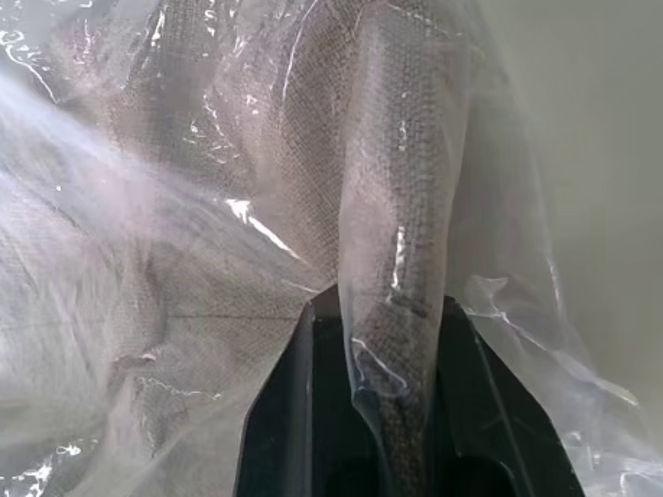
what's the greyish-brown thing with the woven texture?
a piece of fabric

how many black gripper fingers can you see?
there are two black gripper fingers.

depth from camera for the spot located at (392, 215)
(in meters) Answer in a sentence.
The spot located at (392, 215) sits about 0.068 m away.

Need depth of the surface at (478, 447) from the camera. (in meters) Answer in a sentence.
It's 0.059 m away.

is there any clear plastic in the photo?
yes, there's clear plastic in view.

